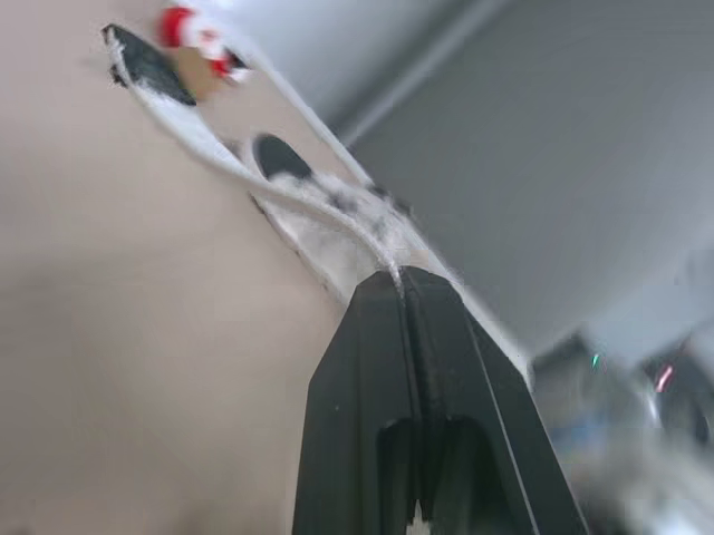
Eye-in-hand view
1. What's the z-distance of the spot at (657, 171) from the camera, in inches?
34.7 in
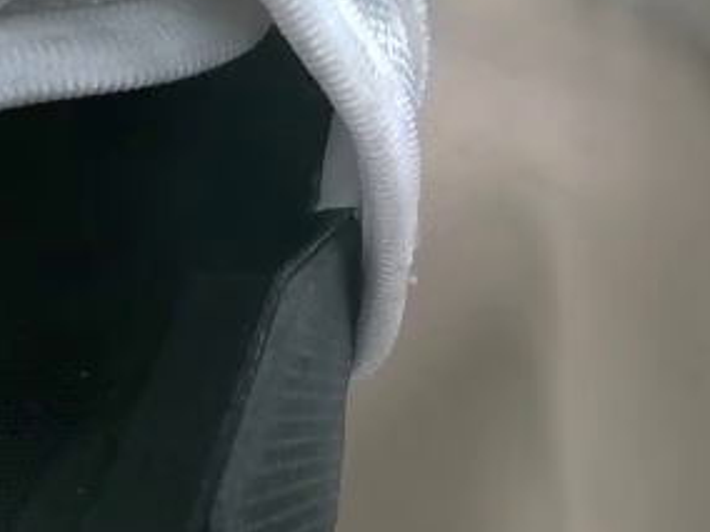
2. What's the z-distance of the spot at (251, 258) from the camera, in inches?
3.2 in
